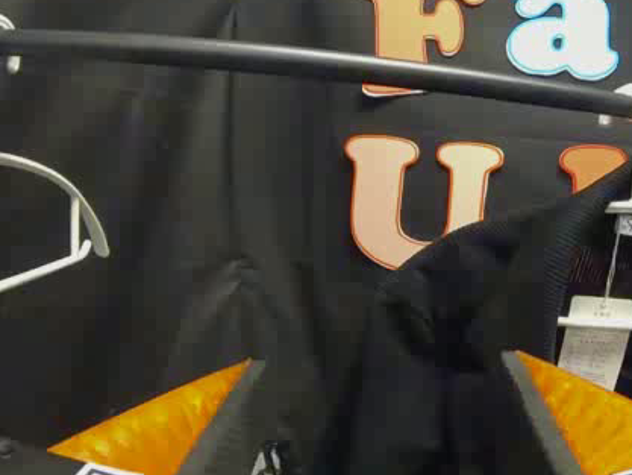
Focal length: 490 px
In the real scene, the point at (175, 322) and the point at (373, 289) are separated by 41.8 centimeters, point to point.
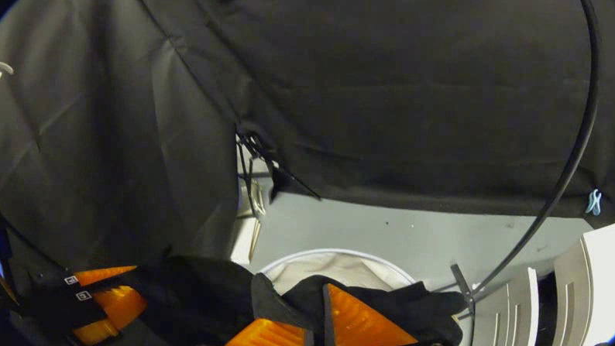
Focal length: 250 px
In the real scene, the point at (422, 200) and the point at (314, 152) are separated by 55.7 centimeters, point to point.
